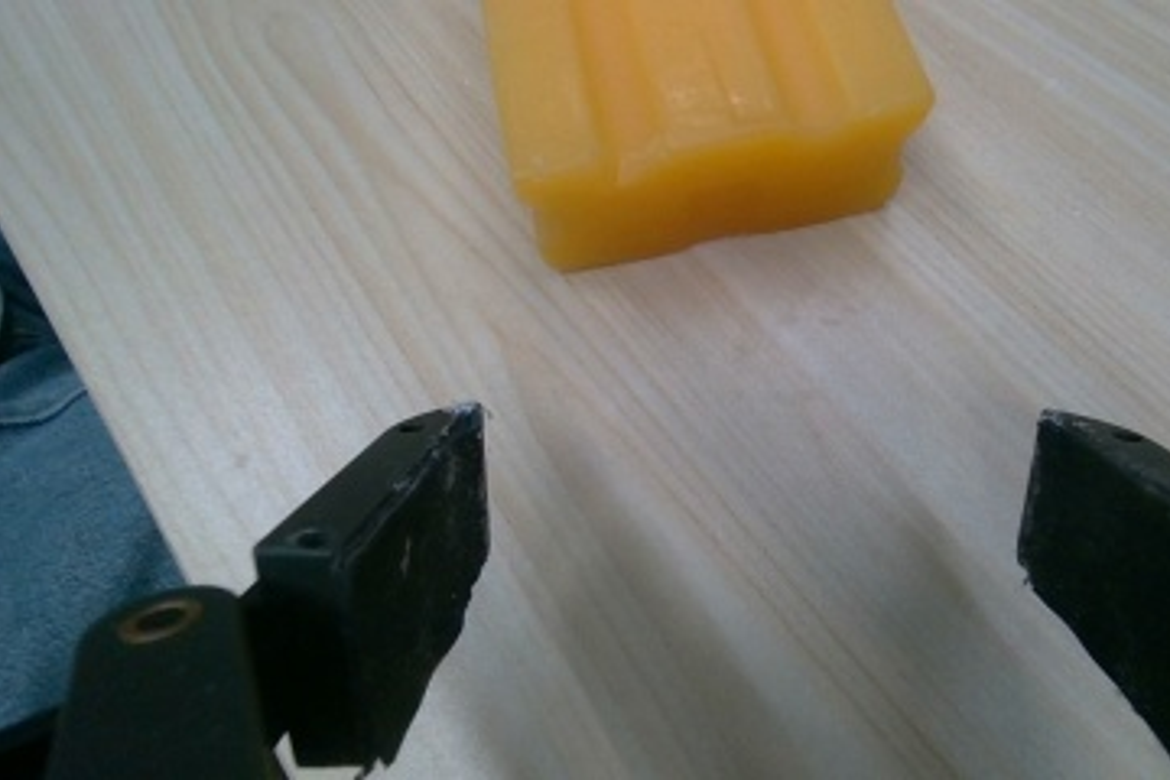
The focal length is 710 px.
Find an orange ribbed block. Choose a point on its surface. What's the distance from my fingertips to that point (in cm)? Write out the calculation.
Where the fingertips would meet: at (739, 443), depth ≈ 11.2 cm
Orange ribbed block: at (713, 118), depth ≈ 11.5 cm
Ahead = object depth - fingertip depth = 11.5 - 11.2 = 0.3 cm
Right of the fingertips ≈ -0.4 cm
Down from the fingertips ≈ -5.3 cm
Straight-line distance = √(ahead² + right² + down²) = √(0.3² + (-0.4)² + (-5.3)²) = 5.3 cm
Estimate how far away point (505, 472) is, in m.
0.13
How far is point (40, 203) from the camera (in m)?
0.15
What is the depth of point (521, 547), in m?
0.12
